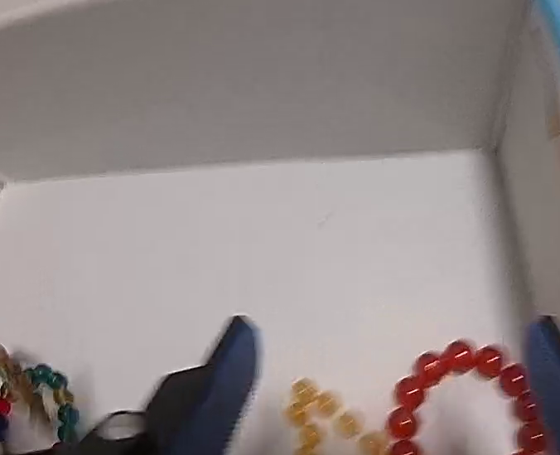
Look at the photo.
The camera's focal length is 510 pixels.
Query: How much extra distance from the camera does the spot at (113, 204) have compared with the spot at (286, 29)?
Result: Approximately 8cm
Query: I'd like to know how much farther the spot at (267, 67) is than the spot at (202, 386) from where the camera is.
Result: Approximately 14cm
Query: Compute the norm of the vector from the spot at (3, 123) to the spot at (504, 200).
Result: Approximately 29cm
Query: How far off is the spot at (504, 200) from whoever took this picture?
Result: Approximately 25cm
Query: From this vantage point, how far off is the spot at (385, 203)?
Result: Approximately 26cm
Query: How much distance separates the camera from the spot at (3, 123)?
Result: Approximately 27cm
